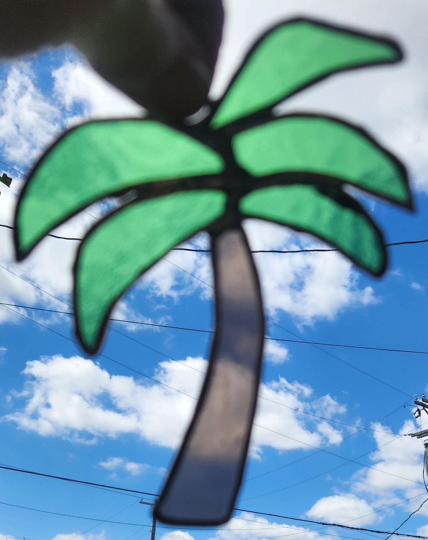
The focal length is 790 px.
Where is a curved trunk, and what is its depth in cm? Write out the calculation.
Position in the image: (221, 396)
Edge pixels: (197, 524), (241, 228)
Size in the image = √((241 - 197)² + (524 - 228)²) = 299 px
Actual size ≈ 7.6 cm
Depth = focal length × actual size / size in the image = 790 × 7.6 / 299 = 20.1 cm
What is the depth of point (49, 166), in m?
0.215
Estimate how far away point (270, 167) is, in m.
0.216
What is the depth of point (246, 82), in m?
0.215
